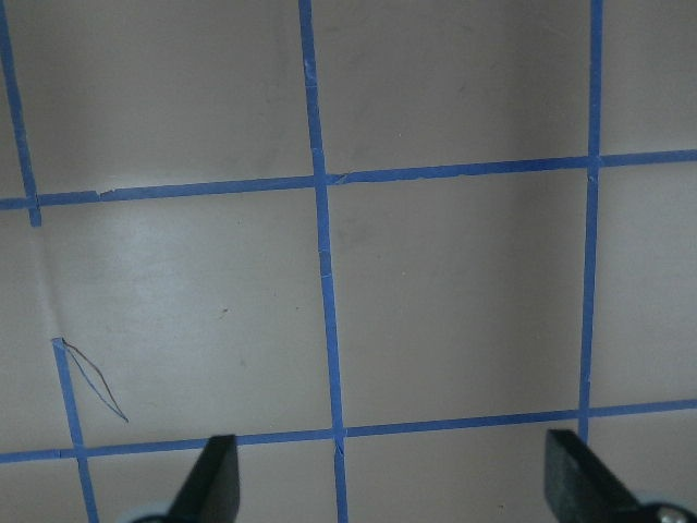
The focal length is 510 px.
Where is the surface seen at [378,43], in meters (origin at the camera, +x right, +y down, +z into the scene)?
(0.023, -0.179, 0.416)

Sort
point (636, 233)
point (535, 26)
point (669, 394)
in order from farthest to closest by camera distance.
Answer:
point (669, 394), point (636, 233), point (535, 26)

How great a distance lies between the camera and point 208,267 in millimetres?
450

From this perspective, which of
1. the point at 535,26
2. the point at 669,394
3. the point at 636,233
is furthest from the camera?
the point at 669,394

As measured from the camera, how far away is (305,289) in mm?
457

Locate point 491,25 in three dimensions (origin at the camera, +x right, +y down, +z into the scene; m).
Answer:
(0.116, -0.194, 0.416)

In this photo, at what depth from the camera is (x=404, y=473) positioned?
0.500m

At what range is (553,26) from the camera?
0.418 m

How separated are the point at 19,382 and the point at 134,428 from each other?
0.370ft

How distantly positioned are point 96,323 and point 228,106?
0.746ft

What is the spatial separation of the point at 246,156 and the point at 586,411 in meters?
0.400

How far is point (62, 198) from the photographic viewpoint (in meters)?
0.433

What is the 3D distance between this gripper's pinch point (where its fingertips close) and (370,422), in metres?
0.341

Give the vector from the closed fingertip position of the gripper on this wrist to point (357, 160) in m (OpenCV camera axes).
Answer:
(-0.006, -0.144, 0.275)

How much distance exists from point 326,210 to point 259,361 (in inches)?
6.02

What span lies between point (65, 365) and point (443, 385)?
1.151 feet

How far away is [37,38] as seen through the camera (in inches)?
15.98

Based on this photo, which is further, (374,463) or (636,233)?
(374,463)

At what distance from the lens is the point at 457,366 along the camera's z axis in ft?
1.568

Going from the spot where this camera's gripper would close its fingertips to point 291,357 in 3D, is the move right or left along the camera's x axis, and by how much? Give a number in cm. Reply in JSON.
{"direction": "left", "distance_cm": 6.7}

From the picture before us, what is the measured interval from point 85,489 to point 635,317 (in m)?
0.553

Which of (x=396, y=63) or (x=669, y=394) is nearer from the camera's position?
(x=396, y=63)

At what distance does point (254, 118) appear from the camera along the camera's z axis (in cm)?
42.5

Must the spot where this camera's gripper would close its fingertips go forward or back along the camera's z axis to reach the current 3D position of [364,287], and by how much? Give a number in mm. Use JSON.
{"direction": "forward", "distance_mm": 298}

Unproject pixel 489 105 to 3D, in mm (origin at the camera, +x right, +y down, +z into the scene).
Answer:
(117, -132, 429)

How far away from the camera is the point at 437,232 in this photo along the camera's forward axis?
0.450 metres
